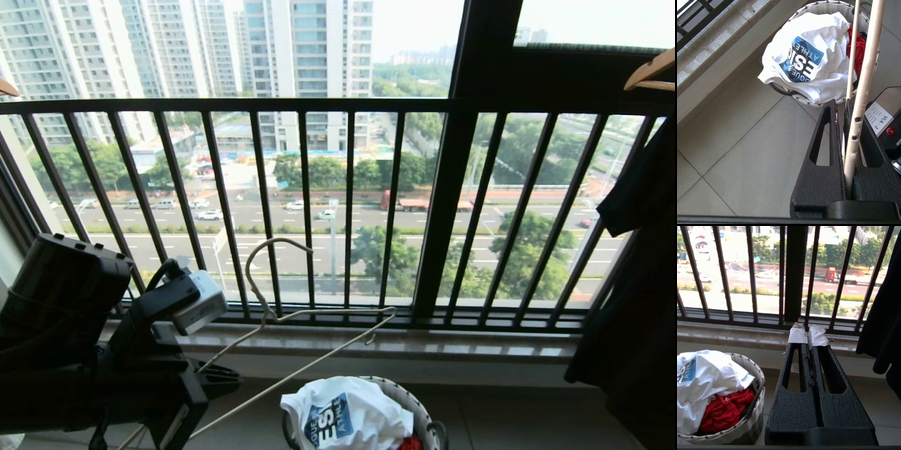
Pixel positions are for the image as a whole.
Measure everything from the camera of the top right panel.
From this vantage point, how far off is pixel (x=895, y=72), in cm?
approximately 94.8cm
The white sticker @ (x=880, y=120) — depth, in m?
approximately 0.711m
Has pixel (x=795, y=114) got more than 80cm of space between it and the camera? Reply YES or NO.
YES
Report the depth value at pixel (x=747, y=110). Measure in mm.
approximately 1069mm
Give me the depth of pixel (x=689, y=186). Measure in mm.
approximately 1082mm
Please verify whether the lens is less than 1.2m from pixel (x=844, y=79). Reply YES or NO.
YES
